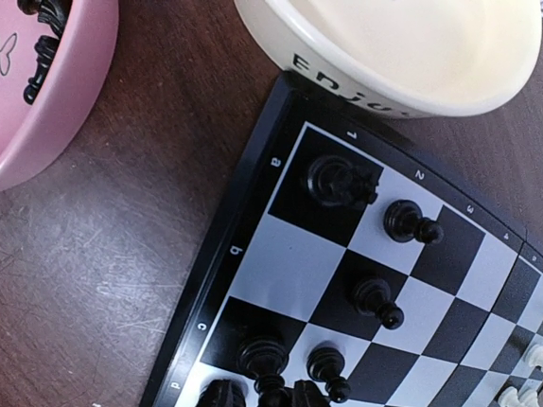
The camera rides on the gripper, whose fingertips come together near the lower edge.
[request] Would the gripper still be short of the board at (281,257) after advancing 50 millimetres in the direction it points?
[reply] Nope.
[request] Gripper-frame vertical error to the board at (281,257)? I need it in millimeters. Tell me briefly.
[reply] The gripper should go 33 millimetres up.
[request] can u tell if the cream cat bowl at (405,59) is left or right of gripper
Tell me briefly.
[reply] Should be right.
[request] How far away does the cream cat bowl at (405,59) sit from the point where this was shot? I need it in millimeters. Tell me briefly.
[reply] It's roughly 103 millimetres from the lens.
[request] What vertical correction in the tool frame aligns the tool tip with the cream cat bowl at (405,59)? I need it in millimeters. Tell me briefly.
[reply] I'd say 104 millimetres up.
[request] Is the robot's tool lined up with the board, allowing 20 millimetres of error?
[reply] Nope.
